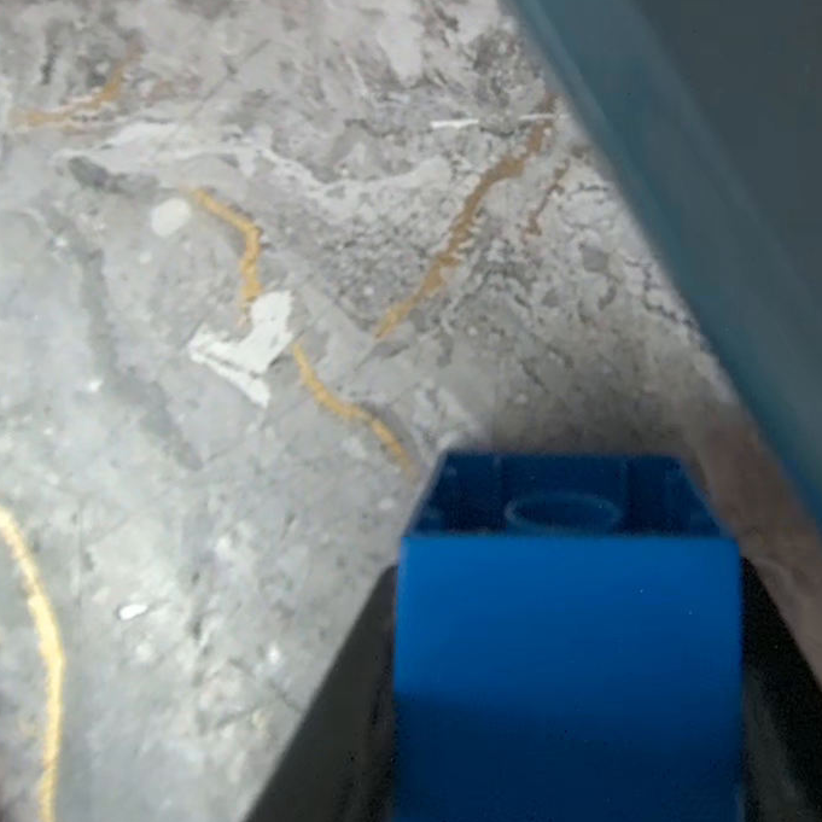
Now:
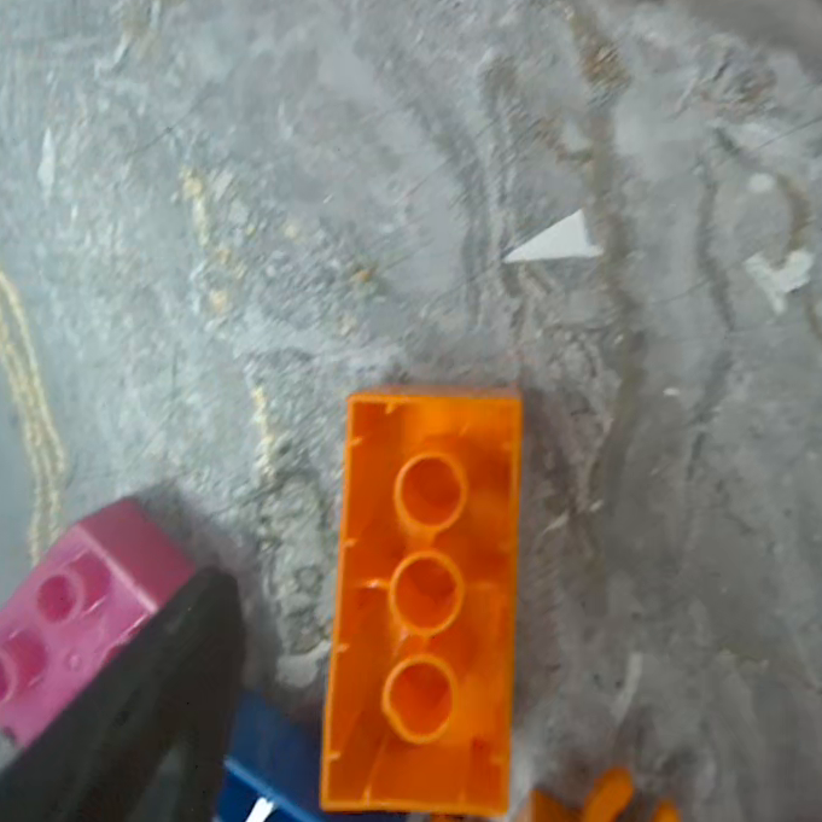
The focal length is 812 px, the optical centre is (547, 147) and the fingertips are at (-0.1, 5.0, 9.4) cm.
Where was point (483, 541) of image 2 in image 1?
out of view
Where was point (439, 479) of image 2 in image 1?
out of view
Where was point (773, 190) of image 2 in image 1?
[192, 218]
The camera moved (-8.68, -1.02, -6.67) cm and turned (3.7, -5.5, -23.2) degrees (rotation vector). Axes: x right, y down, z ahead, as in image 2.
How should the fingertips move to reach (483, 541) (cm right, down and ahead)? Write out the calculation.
Match in image 1: out of view, so can't triangulate
Estimated depth ≈ 14.7 cm
Right of the camera ≈ -1.1 cm
Down from the camera ≈ 6.7 cm
Offset = (right, down, depth) − fingertips = (-1.1, 6.7, 14.7) − (-0.1, 5.0, 9.4) = (-1.0, 1.7, 5.3) cm
Would the fingertips close on that exact spot? no
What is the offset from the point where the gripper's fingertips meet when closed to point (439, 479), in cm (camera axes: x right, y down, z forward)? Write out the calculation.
Match in image 1: out of view, so can't triangulate
Estimated depth ≈ 15.0 cm
Right of the camera ≈ -2.0 cm
Down from the camera ≈ 5.8 cm
Offset = (right, down, depth) − fingertips = (-2.0, 5.8, 15.0) − (-0.1, 5.0, 9.4) = (-1.9, 0.8, 5.6) cm
Would the fingertips close on that exact spot? no
